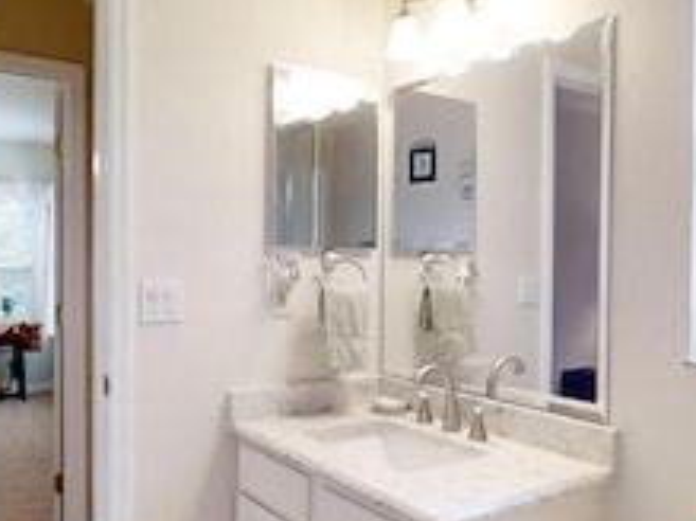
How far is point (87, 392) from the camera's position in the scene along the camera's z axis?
9.21 feet

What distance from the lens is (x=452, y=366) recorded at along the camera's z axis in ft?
6.64

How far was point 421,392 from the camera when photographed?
2007 mm

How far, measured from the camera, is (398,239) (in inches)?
87.9

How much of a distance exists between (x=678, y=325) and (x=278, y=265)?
42.3 inches

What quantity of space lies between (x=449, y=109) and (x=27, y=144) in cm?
576

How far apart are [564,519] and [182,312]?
3.54ft

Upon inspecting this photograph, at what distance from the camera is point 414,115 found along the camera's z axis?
2180mm

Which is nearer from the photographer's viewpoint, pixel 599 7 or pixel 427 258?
pixel 599 7

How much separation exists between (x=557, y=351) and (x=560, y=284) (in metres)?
0.17

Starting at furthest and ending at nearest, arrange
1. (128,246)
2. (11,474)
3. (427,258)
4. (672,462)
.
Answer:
(11,474) > (427,258) > (128,246) > (672,462)

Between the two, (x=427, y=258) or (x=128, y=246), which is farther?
(x=427, y=258)

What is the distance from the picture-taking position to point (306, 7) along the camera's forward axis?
2119 mm

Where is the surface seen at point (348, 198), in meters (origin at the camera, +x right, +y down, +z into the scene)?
(-0.01, -0.20, 2.22)

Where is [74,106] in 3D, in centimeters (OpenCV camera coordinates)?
(-117, -65, 288)

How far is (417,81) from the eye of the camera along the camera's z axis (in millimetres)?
2159

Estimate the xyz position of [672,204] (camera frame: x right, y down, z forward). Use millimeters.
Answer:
(675, -116, 1511)

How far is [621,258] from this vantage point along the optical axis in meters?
1.60

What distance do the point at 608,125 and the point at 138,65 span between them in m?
1.18

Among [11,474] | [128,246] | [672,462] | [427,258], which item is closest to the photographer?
[672,462]

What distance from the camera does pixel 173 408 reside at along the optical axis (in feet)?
6.17

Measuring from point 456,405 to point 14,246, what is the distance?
5856mm
